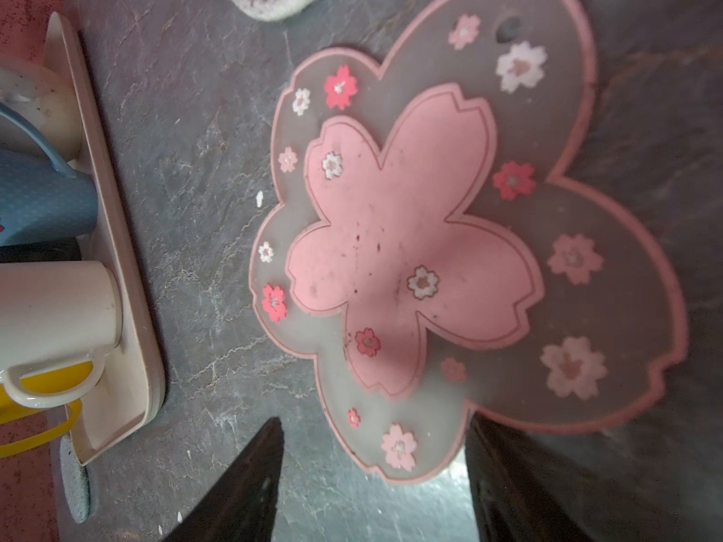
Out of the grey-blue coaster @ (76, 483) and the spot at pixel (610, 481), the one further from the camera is the grey-blue coaster @ (76, 483).
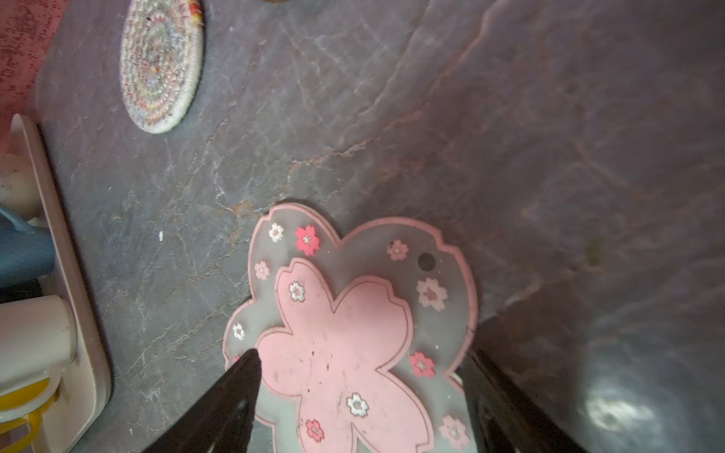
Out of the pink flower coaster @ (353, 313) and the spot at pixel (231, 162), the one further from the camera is the spot at pixel (231, 162).
